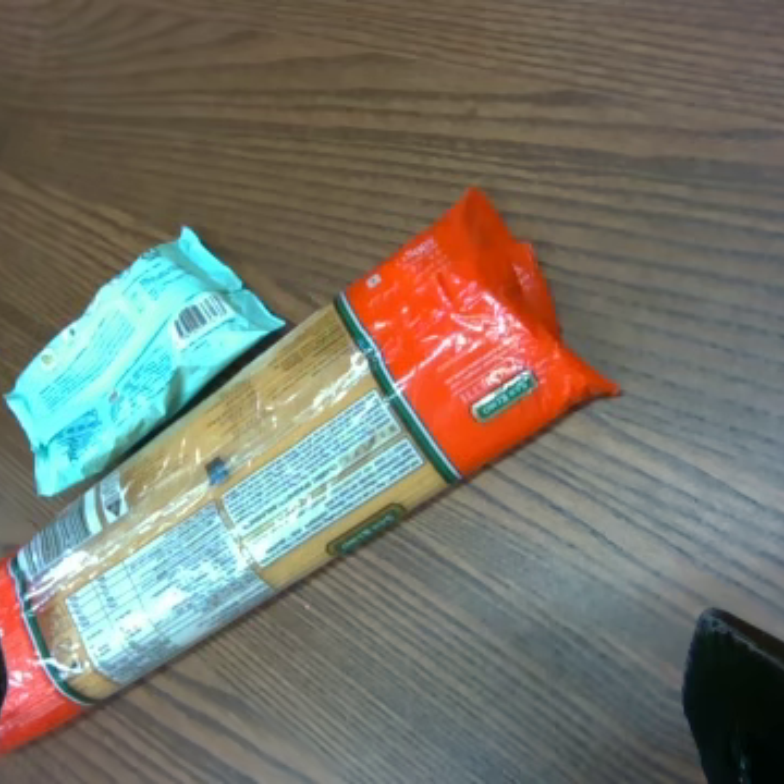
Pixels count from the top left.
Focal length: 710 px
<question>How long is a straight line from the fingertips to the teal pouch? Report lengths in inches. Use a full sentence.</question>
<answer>The distance separating the teal pouch from the fingertips is 9.4 inches.</answer>
